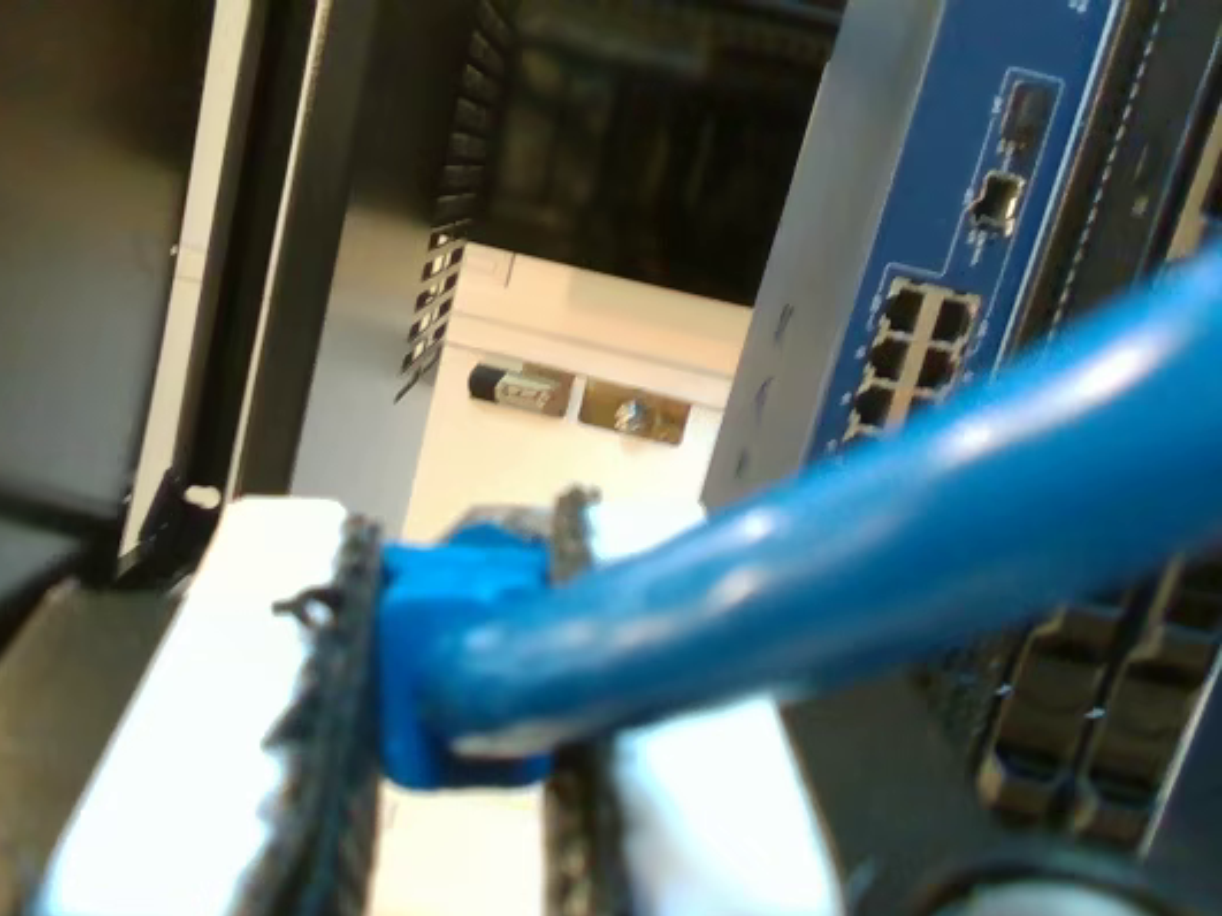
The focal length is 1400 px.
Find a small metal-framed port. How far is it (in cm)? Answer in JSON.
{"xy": [995, 212], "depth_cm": 39.6}
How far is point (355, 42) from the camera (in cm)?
39.5
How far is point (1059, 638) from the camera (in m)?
0.421
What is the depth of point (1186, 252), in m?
0.385
